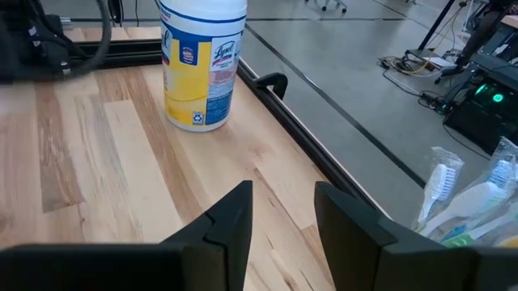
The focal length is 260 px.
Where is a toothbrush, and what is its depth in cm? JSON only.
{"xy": [470, 202], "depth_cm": 20.4}
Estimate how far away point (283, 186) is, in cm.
38.2
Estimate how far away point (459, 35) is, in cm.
307.8
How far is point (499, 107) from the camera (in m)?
2.038
